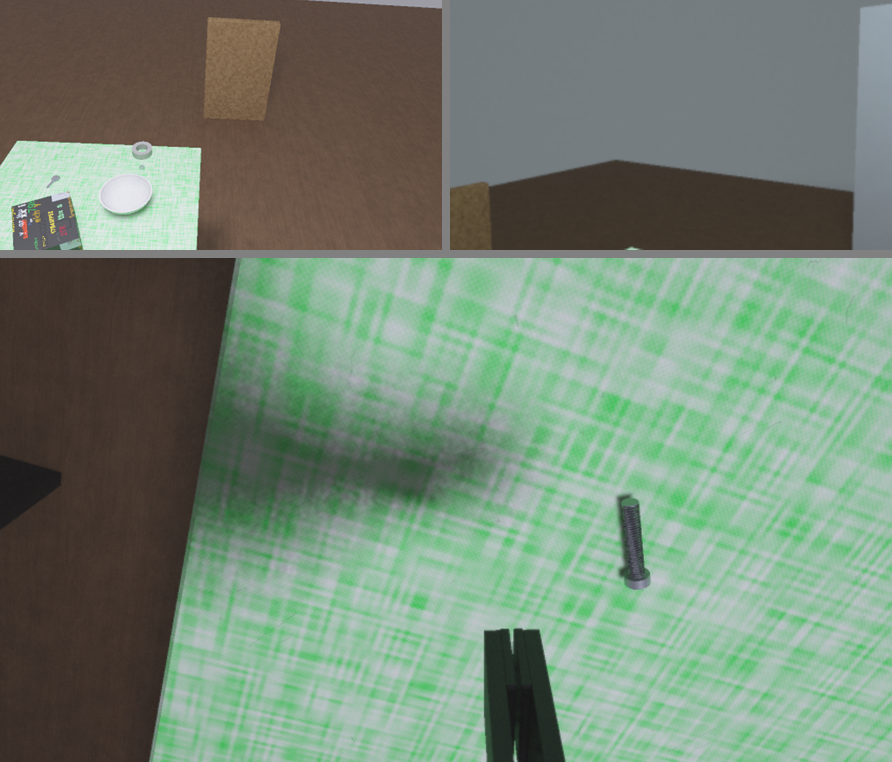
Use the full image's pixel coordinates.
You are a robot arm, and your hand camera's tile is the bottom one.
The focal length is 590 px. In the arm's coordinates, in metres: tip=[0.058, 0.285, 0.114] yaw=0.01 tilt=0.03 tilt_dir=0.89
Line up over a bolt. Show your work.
Bolt: pixel (634, 547)
Where the gripper would land: (482, 491)
Offset right in the picture ≈ 0.053 m
Offset up in the picture ≈ -0.021 m
Picture right, in the arm's axes = (cos(yaw), sin(yaw)) = (cos(0.01), sin(0.01)) = (1.000, 0.010)
Picture up, in the arm's axes = (-sin(yaw), cos(yaw)) = (-0.010, 1.000)
Move = offset right · picture right + offset up · picture up = 0.053 · (1.000, 0.010) + (-0.021) · (-0.010, 1.000) = (0.053, -0.020) m
Goal = tip + move = (0.058, 0.285) + (0.053, -0.020) = (0.111, 0.265) m
Length of the move = √(0.053² + (-0.020)²) = 0.057 m
Lined up already (within 0.02 m)? 0.057 ≥ 0.02, so no
